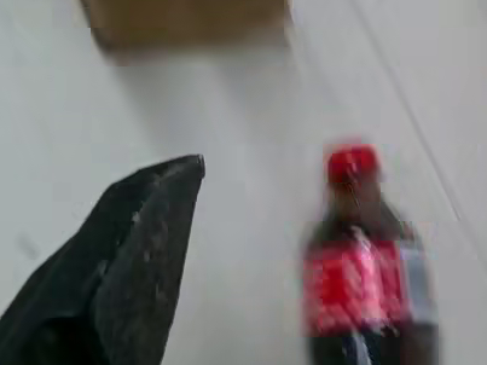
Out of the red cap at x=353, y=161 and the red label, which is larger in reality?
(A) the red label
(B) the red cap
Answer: A
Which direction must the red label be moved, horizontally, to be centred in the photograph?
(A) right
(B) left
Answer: B
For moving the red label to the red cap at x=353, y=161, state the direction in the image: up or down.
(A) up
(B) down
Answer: A
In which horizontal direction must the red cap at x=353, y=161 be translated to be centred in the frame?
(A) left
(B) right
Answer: A
